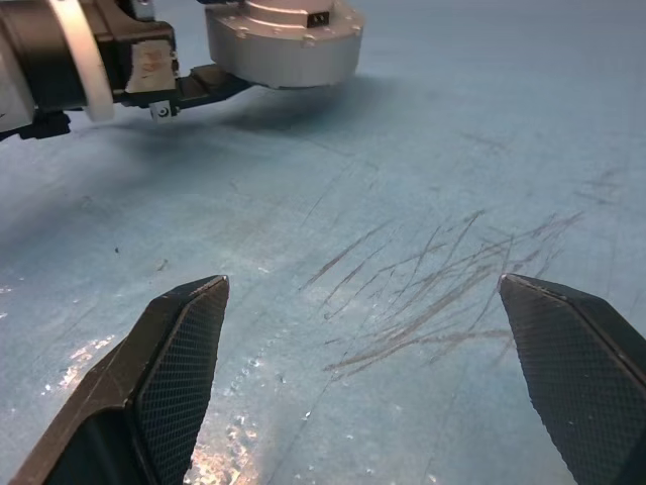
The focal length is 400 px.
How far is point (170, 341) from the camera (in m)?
0.070
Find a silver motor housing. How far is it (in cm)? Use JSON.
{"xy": [279, 44], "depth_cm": 22.0}
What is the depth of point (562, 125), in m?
0.231
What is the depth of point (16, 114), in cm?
18.3
